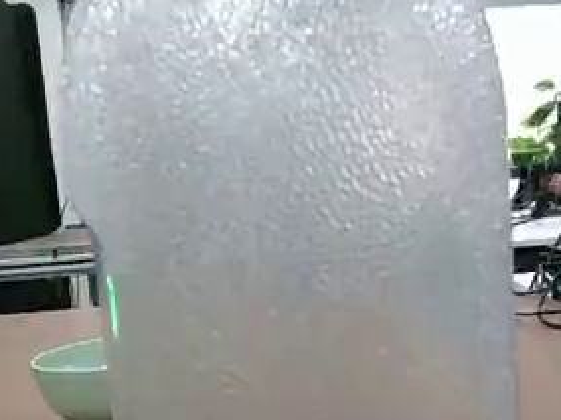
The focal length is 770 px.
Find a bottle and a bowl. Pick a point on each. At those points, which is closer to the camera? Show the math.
Bottle: at (285, 135), depth ≈ 12.0 cm
Bowl: at (70, 373), depth ≈ 56.3 cm
Depths: 12.0 < 56.3
Answer: bottle
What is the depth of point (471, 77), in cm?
13.2
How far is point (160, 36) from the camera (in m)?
0.120
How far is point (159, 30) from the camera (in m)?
0.121
